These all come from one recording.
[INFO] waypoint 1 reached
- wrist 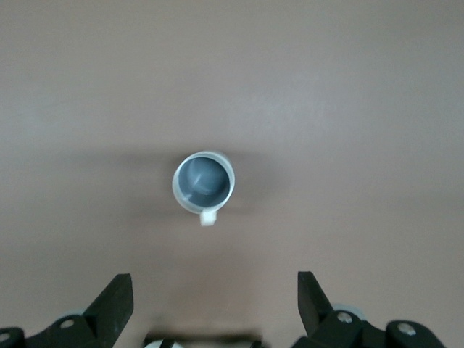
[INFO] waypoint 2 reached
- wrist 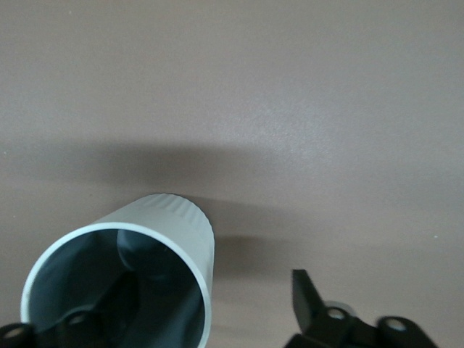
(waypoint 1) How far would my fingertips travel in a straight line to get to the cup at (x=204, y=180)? My estimate: 30.7 centimeters.
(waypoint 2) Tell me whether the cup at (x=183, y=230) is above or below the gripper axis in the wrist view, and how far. Approximately 3.3 centimeters up.
